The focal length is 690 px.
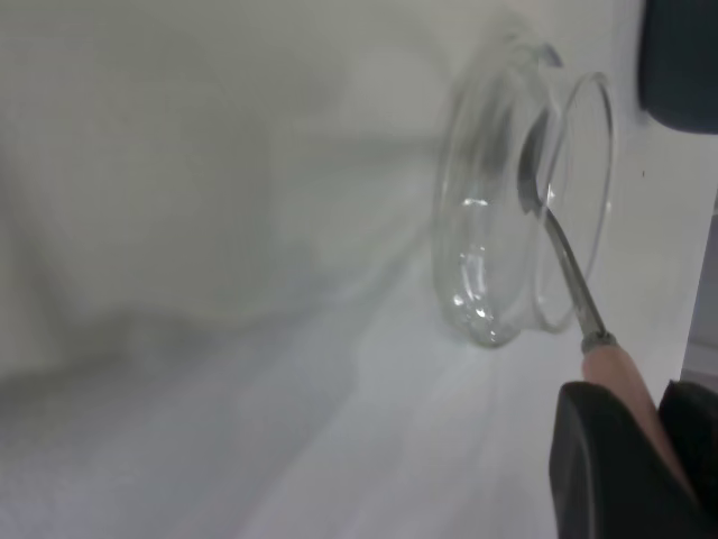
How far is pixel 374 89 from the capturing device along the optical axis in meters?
0.14

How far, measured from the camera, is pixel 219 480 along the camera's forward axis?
123mm

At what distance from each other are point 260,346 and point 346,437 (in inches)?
1.71

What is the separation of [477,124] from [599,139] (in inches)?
5.45

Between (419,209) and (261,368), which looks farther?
(419,209)

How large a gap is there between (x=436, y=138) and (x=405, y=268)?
1.33 inches

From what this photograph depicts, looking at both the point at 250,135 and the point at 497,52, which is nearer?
the point at 250,135

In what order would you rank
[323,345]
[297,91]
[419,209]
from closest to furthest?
1. [297,91]
2. [323,345]
3. [419,209]

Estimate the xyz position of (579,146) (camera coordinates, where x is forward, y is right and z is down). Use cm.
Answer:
(28.2, 8.7, -5.4)

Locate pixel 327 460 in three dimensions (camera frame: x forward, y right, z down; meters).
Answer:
(0.154, -0.009, 0.041)

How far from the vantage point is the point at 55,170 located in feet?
0.28

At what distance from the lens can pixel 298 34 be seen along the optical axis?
122 mm

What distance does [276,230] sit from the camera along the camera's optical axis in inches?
4.94

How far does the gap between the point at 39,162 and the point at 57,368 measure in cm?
2.7

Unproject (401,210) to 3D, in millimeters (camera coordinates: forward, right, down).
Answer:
(163, 8, -16)

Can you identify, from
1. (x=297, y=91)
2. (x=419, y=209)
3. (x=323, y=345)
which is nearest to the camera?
(x=297, y=91)

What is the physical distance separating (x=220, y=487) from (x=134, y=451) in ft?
0.08

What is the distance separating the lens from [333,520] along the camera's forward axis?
0.529 ft

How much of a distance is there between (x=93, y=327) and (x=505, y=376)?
18.3cm

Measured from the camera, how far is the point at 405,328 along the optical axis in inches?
6.95

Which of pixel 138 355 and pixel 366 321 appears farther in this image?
pixel 366 321

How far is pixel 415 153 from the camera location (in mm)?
164

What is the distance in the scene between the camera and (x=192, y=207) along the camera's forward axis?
0.351 ft
